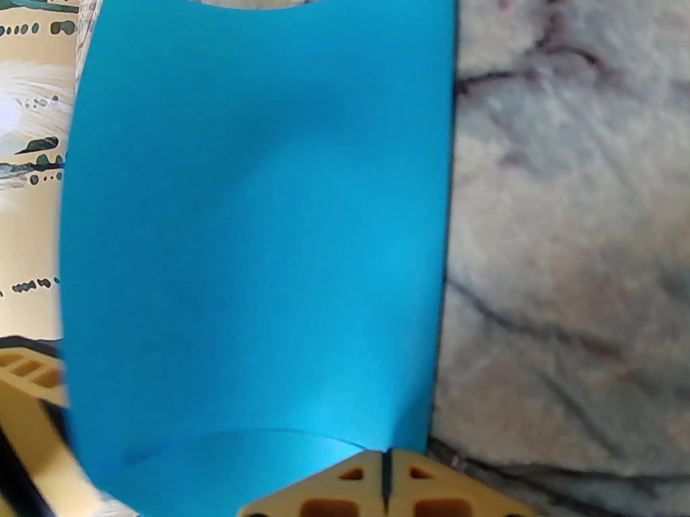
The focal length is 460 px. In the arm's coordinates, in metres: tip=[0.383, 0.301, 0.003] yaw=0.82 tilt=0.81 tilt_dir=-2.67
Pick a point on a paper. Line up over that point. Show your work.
Paper: pixel (256, 187)
Where the gripper would land: (402, 435)
Error right in the image ≈ -0.034 m
Error up in the image ≈ 0.052 m
Image right, in the arm's axes = (cos(yaw), sin(yaw)) = (cos(0.82), sin(0.82)) = (0.682, 0.731)
Image up, in the arm's axes = (-sin(yaw), cos(yaw)) = (-0.731, 0.682)
Move = error right · image right + error up · image up = -0.034 · (0.682, 0.731) + 0.052 · (-0.731, 0.682) = (-0.061, 0.011) m
New position = tip + move = (0.383, 0.301) + (-0.061, 0.011) = (0.322, 0.312) m
Length of the move = √((-0.061)² + 0.011²) = 0.062 m
Lined up already (within 0.02 m)? 0.062 ≥ 0.02, so no
